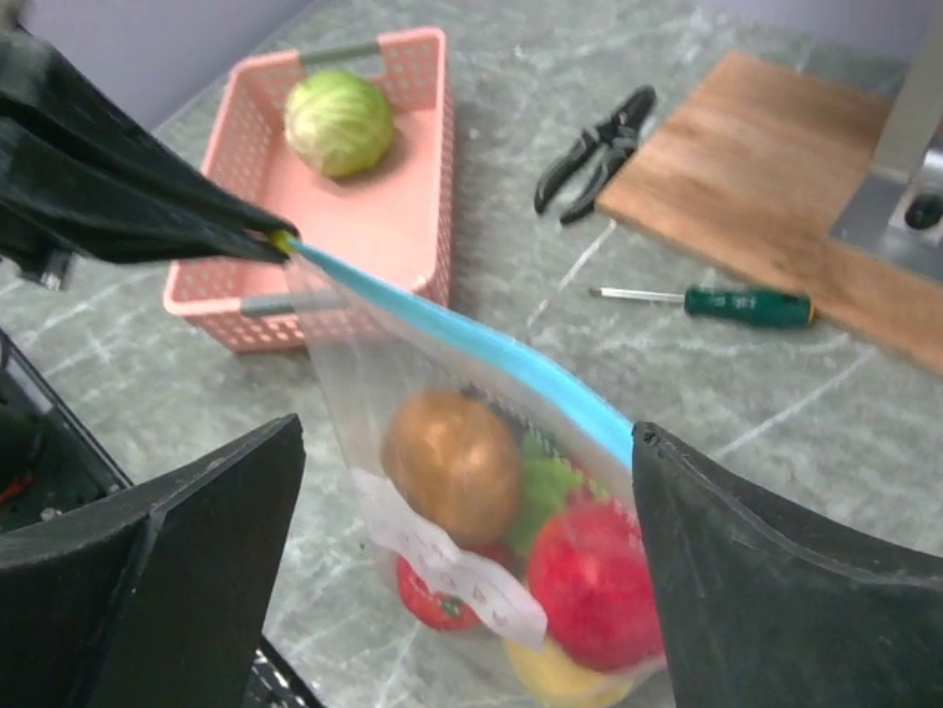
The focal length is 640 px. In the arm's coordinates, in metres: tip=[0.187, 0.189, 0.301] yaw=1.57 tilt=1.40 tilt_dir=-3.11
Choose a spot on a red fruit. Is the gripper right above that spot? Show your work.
Red fruit: pixel (591, 586)
Spot straight below the gripper: (539, 566)
Offset right in the picture ~ 0.022 m
Offset up in the picture ~ -0.013 m
Picture right, in the arm's axes = (cos(yaw), sin(yaw)) = (cos(1.57), sin(1.57)) = (0.001, 1.000)
Picture up, in the arm's axes = (-sin(yaw), cos(yaw)) = (-1.000, 0.001)
Move = offset right * picture right + offset up * picture up = 0.022 * (0.001, 1.000) + (-0.013) * (-1.000, 0.001) = (0.013, 0.022) m
New position = tip + move = (0.187, 0.189) + (0.013, 0.022) = (0.200, 0.211) m
Length of the move = sqrt(0.013**2 + 0.022**2) = 0.026 m
Lined up (within 0.02 m)? 0.026 >= 0.02, so no
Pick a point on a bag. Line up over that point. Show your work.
Bag: pixel (486, 449)
Spot straight below the gripper: (539, 566)
Offset right in the picture ~ -0.020 m
Offset up in the picture ~ 0.049 m
Picture right, in the arm's axes = (cos(yaw), sin(yaw)) = (cos(1.57), sin(1.57)) = (0.001, 1.000)
Picture up, in the arm's axes = (-sin(yaw), cos(yaw)) = (-1.000, 0.001)
Move = offset right * picture right + offset up * picture up = -0.020 * (0.001, 1.000) + 0.049 * (-1.000, 0.001) = (-0.049, -0.020) m
New position = tip + move = (0.187, 0.189) + (-0.049, -0.020) = (0.138, 0.169) m
Length of the move = sqrt((-0.049)**2 + (-0.020)**2) = 0.053 m
Lined up before the move (within 0.02 m)? 0.053 >= 0.02, so no
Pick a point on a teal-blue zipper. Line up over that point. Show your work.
Teal-blue zipper: pixel (482, 342)
Spot straight below the gripper: (539, 566)
Offset right in the picture ~ -0.008 m
Offset up in the picture ~ 0.062 m
Picture right, in the arm's axes = (cos(yaw), sin(yaw)) = (cos(1.57), sin(1.57)) = (0.001, 1.000)
Picture up, in the arm's axes = (-sin(yaw), cos(yaw)) = (-1.000, 0.001)
Move = offset right * picture right + offset up * picture up = -0.008 * (0.001, 1.000) + 0.062 * (-1.000, 0.001) = (-0.062, -0.008) m
New position = tip + move = (0.187, 0.189) + (-0.062, -0.008) = (0.125, 0.181) m
Length of the move = sqrt((-0.062)**2 + (-0.008)**2) = 0.063 m
Lined up before the move (within 0.02 m)? 0.063 >= 0.02, so no
